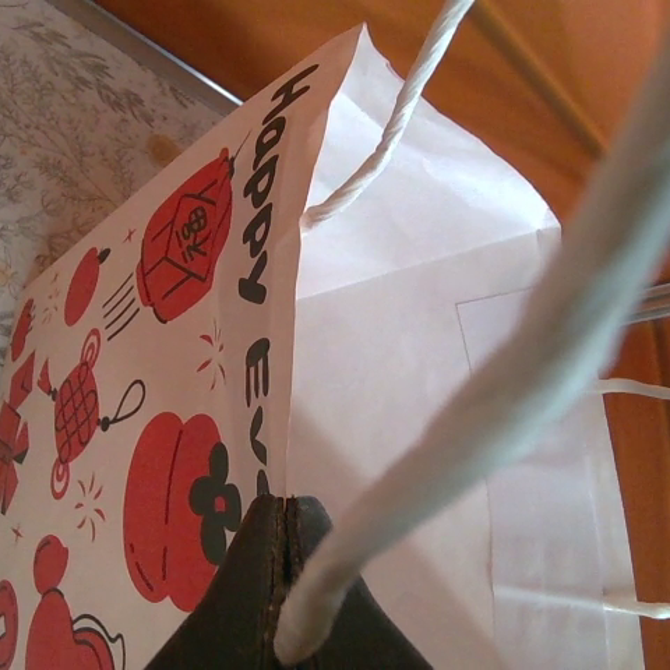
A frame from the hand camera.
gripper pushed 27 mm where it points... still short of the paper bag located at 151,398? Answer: yes
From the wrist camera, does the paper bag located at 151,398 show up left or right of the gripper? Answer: left
